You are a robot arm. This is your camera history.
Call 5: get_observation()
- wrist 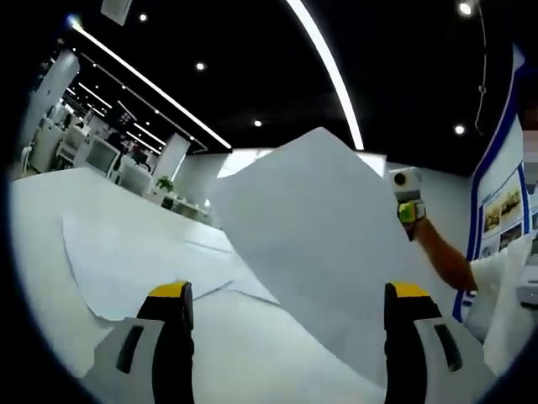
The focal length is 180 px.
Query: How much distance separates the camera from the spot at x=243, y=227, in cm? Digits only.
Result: 17.2
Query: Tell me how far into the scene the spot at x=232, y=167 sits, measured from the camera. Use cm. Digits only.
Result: 458.9
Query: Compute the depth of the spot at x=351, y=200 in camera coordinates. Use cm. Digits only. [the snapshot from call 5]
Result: 19.3
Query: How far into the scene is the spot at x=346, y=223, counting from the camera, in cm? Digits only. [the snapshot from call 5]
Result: 17.7
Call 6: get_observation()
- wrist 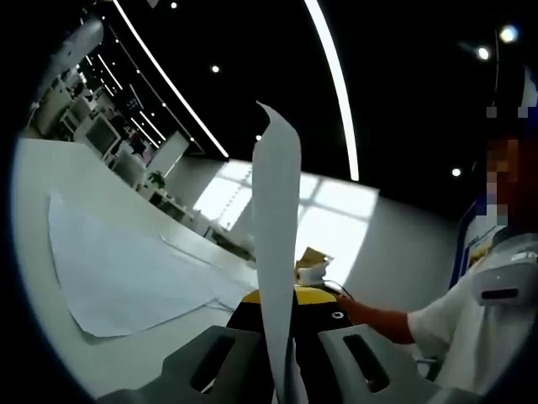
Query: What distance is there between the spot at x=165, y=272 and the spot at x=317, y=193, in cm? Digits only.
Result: 313.5
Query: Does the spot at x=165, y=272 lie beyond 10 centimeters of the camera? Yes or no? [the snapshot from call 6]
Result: Yes.
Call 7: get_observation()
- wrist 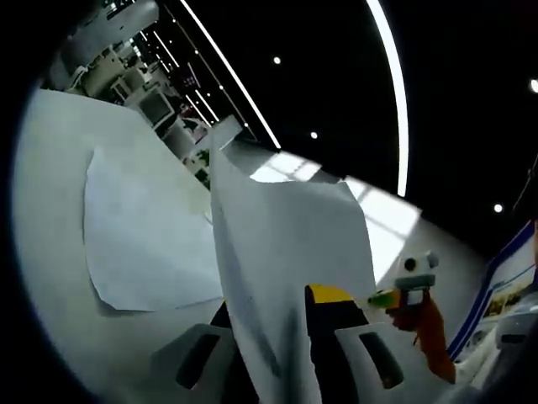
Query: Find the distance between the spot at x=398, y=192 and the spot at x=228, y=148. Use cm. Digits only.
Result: 660.4
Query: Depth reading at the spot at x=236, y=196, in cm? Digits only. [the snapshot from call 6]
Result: 397.3
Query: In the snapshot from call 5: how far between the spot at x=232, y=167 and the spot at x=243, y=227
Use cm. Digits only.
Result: 472.4
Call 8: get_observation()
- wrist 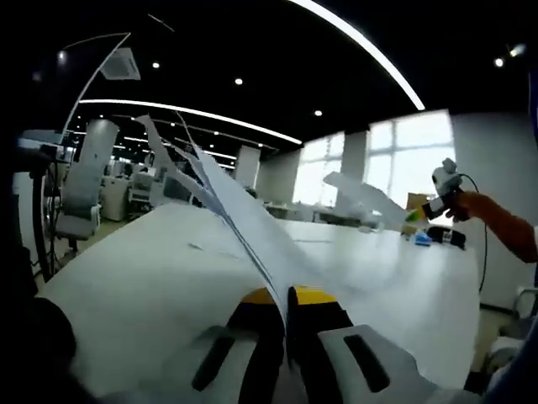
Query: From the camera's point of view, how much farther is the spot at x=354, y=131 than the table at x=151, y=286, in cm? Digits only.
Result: 318.4
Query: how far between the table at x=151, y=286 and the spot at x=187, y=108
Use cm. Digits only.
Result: 443.3
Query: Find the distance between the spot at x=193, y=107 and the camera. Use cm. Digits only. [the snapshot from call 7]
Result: 556.3
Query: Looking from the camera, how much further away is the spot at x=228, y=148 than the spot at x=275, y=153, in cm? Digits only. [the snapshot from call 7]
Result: 183.7
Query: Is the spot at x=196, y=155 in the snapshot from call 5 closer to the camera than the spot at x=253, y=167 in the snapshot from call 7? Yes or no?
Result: No.
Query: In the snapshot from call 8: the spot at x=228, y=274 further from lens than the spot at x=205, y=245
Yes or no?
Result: No.
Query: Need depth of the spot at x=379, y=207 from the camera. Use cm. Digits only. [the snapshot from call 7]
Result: 277.9
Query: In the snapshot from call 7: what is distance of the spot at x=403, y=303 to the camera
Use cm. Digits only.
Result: 18.0
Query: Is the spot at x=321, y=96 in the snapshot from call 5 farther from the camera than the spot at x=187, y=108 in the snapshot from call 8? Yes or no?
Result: No.
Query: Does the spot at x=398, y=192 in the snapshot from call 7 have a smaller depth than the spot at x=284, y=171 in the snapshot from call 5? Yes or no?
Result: No.
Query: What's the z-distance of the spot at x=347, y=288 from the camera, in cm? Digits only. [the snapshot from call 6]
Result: 215.6
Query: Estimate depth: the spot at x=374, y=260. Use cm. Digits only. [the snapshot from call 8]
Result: 44.6
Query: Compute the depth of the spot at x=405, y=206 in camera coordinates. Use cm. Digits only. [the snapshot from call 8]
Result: 223.5
